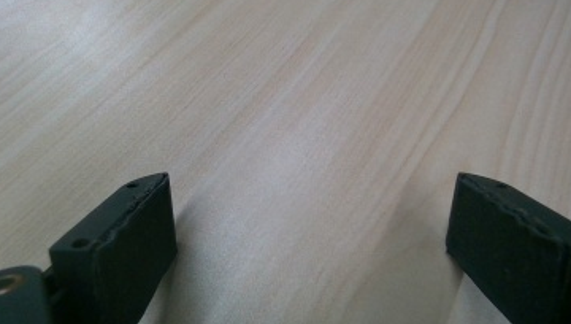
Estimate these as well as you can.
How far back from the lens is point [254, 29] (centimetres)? 15 centimetres or so.
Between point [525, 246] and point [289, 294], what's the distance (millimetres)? That's roughly 60 millimetres.
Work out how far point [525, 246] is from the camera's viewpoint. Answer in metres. Close to 0.06 metres.
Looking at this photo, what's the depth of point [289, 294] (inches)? That's 4 inches.
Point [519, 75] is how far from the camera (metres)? Looks like 0.14 metres.
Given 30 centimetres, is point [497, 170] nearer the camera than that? yep
